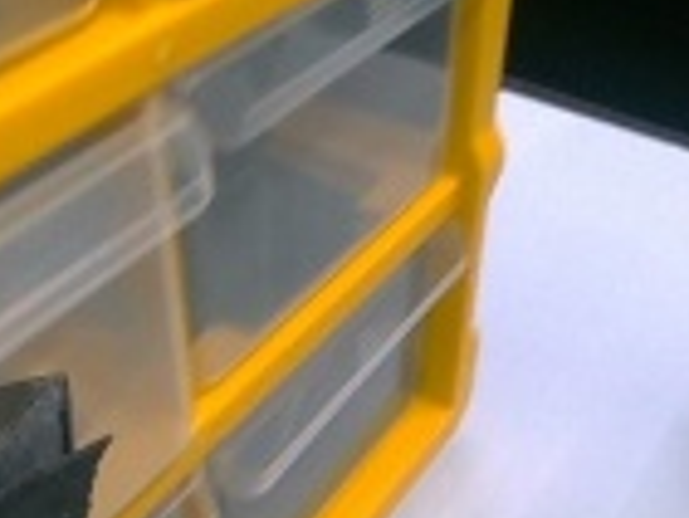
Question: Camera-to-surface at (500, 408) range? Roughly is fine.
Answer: Maybe 41 cm.

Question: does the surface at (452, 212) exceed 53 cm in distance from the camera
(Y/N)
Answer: N

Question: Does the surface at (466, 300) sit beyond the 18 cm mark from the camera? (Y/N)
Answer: Y

